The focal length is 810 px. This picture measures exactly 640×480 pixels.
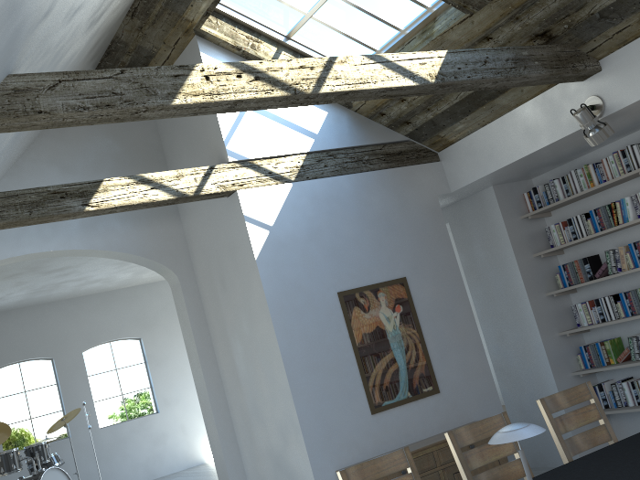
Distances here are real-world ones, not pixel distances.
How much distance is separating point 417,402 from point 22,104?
14.2ft

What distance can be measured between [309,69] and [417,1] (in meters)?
1.95

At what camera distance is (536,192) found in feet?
26.6

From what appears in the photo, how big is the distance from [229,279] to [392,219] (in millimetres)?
1571

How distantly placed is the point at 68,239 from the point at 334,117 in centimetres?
262

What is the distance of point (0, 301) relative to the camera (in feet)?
35.2

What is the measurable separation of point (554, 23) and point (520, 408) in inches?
157

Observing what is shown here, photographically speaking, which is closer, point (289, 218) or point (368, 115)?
point (289, 218)

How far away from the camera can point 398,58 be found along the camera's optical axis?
5215 mm

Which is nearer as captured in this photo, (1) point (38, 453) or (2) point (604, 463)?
(2) point (604, 463)

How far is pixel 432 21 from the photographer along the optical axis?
645 cm

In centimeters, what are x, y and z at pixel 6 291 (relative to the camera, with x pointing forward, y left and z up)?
(1015, 399, -65)

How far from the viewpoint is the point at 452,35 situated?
6.24 metres

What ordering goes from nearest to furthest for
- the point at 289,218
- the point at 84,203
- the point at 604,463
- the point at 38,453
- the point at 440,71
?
the point at 604,463 → the point at 440,71 → the point at 84,203 → the point at 289,218 → the point at 38,453

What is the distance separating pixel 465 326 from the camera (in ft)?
24.4

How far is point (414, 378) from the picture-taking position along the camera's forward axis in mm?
7019

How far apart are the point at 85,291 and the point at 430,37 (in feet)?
24.2

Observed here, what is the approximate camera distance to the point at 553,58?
234 inches

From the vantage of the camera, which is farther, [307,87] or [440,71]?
[440,71]

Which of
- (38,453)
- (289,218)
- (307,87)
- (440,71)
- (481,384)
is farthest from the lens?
(38,453)

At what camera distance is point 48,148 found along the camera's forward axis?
7262 millimetres

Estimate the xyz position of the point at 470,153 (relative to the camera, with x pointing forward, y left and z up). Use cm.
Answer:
(749, -137, 79)

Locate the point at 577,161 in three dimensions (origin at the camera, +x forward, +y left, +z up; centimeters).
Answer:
(786, -245, 75)
